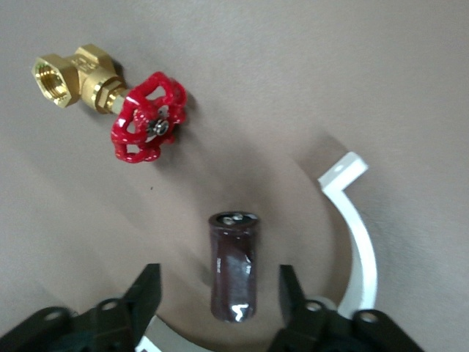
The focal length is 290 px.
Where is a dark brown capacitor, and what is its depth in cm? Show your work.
Position in the image: (233, 229)
Edges: (233, 212), (233, 321)
Apparent size = 321 - 212 = 109 px
Actual size ~ 6.5 cm
Depth = focal length * actual size / apparent size = 290 * 6.5 / 109 = 17.3 cm
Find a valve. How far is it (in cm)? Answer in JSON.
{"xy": [85, 76], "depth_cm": 15.0}
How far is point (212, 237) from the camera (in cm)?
16.8
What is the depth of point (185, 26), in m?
0.166
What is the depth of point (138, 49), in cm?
17.1
